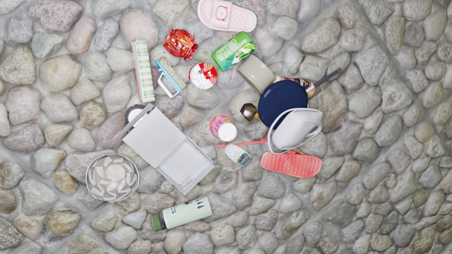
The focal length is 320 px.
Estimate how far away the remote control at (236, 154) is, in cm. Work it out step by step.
Edge pixels: (226, 146), (248, 162)
Actual size across the line of sight: about 10.8 cm
Size in pixels = sqrt((248 - 226)^2 + (162 - 146)^2) = 27 px
Depth = focal length * actual size / size in pixels = 320 * 10.8 / 27 = 128.0 cm
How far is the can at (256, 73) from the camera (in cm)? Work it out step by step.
Edge pixels: (244, 61), (269, 86)
Actual size across the line of sight: about 12.5 cm
Size in pixels = sqrt((269 - 244)^2 + (86 - 61)^2) = 35 px
Depth = focal length * actual size / size in pixels = 320 * 12.5 / 35 = 114.3 cm
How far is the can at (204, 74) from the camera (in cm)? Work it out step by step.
Edge pixels: (188, 76), (217, 76)
Actual size across the line of sight: about 10.1 cm
Size in pixels = 217 - 188 = 29 px
Depth = focal length * actual size / size in pixels = 320 * 10.1 / 29 = 111.4 cm
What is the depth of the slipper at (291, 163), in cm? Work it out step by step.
Edge pixels: (260, 158), (320, 169)
Actual size across the line of sight: about 24.6 cm
Size in pixels = sqrt((320 - 260)^2 + (169 - 158)^2) = 61 px
Depth = focal length * actual size / size in pixels = 320 * 24.6 / 61 = 129.0 cm
